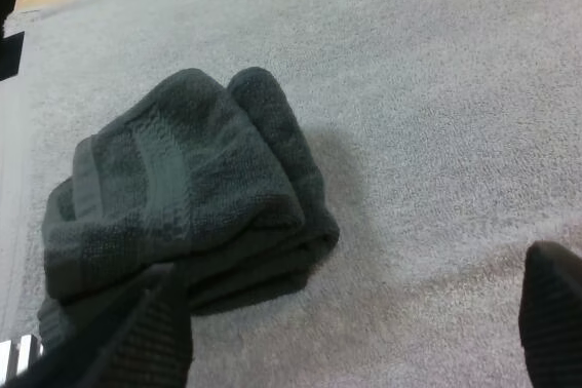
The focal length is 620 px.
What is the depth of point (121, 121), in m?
0.40
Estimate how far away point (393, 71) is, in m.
0.46
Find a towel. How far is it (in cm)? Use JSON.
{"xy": [203, 180], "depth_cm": 34.4}
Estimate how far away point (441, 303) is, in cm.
32.6
